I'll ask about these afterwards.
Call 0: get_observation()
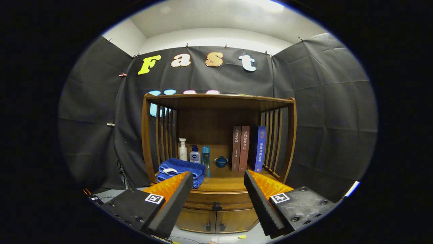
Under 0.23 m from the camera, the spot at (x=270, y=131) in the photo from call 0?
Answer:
Nope
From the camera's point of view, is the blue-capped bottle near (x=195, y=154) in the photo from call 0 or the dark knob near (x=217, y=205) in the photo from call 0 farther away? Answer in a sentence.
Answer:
The blue-capped bottle lies farther out.
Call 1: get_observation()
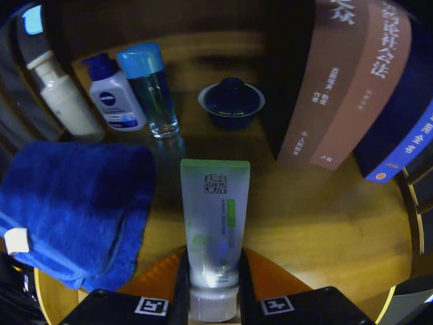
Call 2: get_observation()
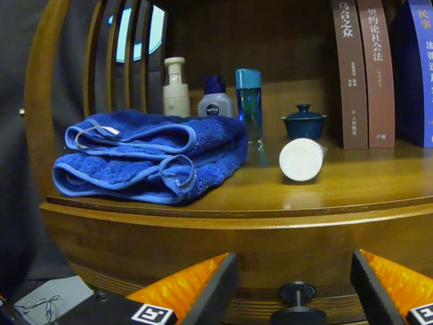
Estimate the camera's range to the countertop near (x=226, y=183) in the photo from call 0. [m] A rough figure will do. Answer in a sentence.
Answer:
It's 0.40 m away.
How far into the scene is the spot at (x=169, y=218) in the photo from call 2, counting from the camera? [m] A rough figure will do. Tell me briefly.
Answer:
0.17 m, roughly.
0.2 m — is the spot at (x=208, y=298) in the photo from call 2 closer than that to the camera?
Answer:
Yep
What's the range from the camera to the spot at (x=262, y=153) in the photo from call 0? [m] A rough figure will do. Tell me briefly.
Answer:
0.49 m, roughly.
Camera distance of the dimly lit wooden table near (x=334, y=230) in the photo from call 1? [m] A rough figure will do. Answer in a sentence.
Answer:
Its depth is about 0.15 m.
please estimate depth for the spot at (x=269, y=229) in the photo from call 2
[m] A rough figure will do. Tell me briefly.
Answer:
0.13 m or so.
